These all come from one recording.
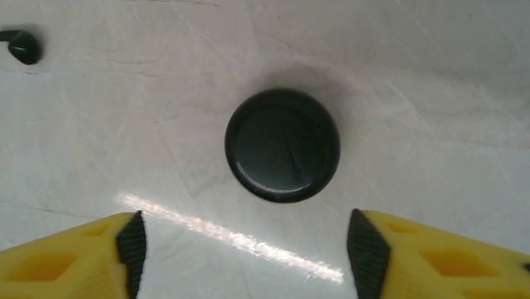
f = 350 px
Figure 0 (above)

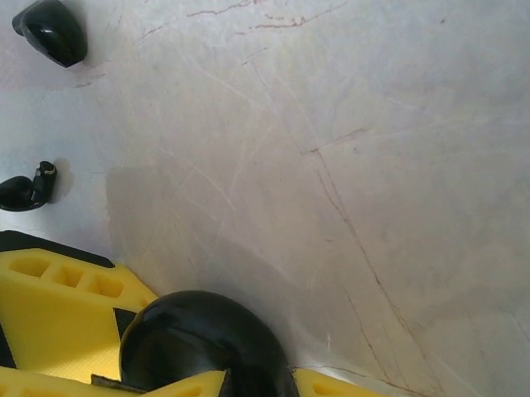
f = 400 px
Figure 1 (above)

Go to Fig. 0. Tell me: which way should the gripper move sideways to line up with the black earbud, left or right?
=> Left.
